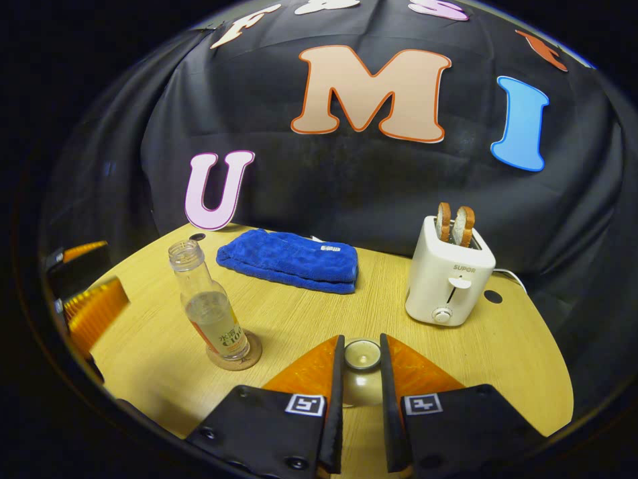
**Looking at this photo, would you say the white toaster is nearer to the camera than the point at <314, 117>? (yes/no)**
Yes.

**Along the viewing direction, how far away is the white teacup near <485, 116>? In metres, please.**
I can't see the white teacup here.

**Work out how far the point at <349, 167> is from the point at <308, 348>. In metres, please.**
They're about 0.486 m apart.

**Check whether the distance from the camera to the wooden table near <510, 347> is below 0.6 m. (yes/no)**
Yes.

